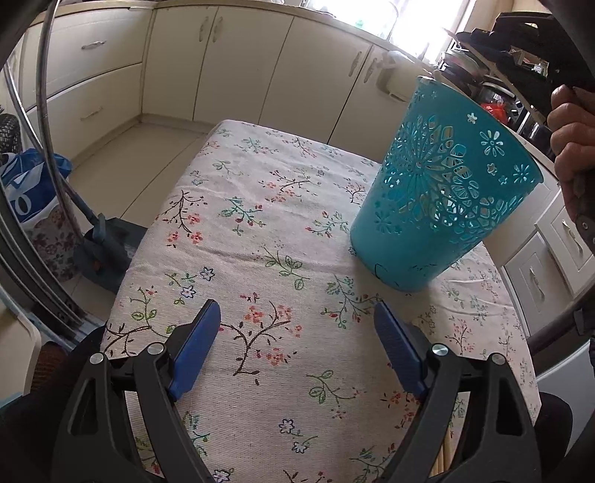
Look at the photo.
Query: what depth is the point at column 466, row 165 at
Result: Roughly 10.3 centimeters from the viewpoint.
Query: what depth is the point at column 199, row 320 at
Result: Roughly 9.2 centimeters from the viewpoint.
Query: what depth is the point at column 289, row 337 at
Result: Roughly 13.0 centimeters from the viewpoint.
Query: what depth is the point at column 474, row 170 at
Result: Roughly 10.0 centimeters from the viewpoint.
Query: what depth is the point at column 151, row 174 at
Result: Roughly 78.5 centimeters from the viewpoint.
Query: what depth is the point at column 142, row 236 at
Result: Roughly 58.4 centimeters from the viewpoint.
